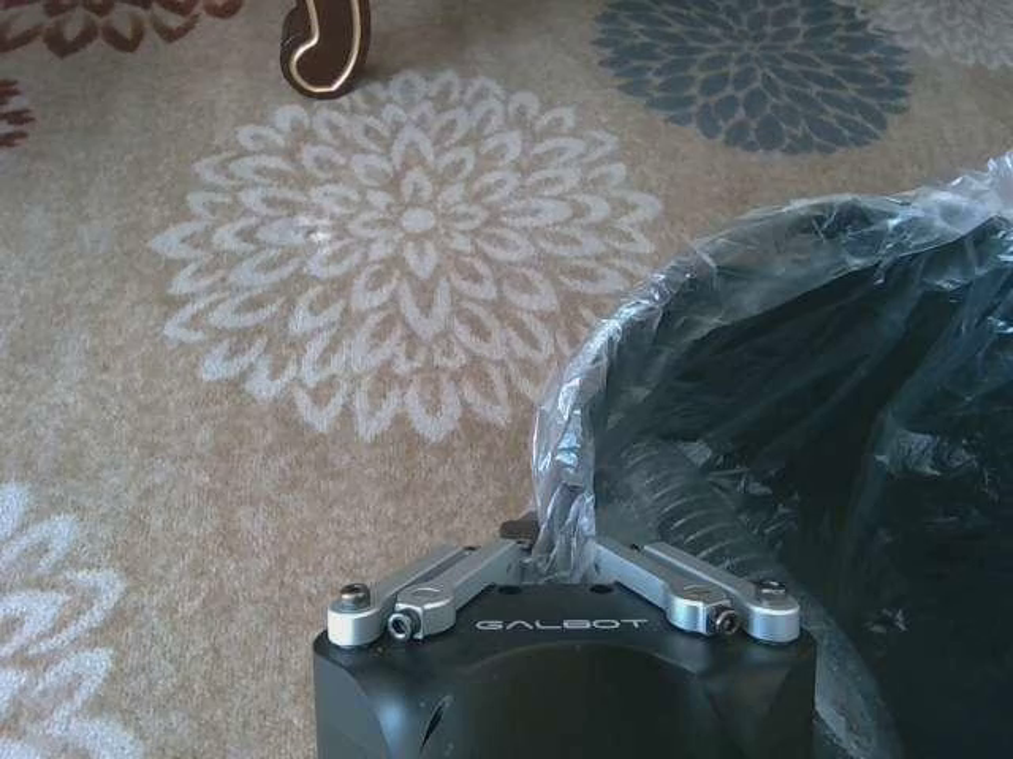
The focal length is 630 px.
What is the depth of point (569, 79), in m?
0.690
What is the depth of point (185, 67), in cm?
66.7
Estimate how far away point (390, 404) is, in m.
0.474
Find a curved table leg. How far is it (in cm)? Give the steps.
Pixel: (325, 38)
Edge pixels: (280, 49), (368, 49)
Size in pixels = 368 - 280 = 88 px
True size ≈ 8.6 cm
Distance = focal length · true size / size in pixels = 630 · 8.6 / 88 = 61.6 cm
